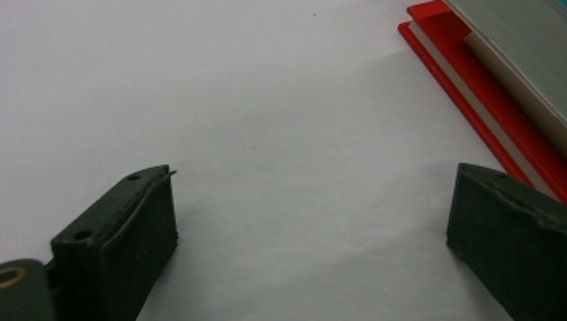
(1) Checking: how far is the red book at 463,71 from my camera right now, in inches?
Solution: Approximately 4.6 inches.
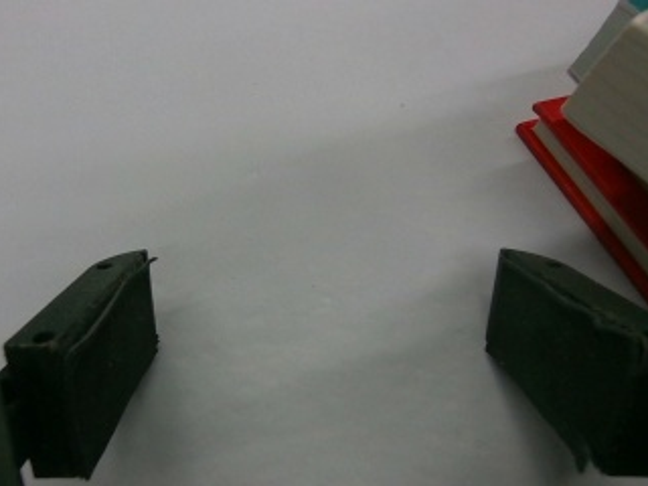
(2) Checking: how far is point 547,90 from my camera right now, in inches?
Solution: Approximately 5.9 inches.
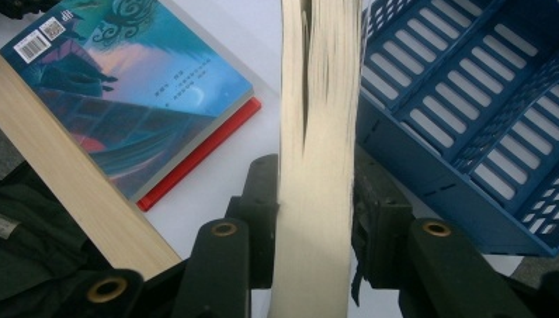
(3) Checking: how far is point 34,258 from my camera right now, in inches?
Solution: Approximately 15.1 inches.
